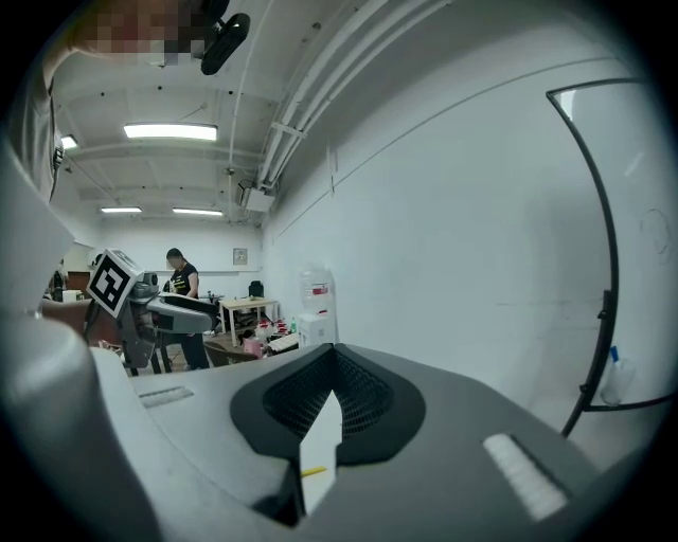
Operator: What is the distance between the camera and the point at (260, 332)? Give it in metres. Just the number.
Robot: 2.037
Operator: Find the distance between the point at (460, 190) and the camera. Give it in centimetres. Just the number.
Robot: 60.5
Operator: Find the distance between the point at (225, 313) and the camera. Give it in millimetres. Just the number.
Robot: 3157
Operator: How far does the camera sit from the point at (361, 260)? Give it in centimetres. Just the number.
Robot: 119.4
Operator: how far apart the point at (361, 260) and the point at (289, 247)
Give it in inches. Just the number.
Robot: 68.8
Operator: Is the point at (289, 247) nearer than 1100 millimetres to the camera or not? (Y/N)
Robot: N
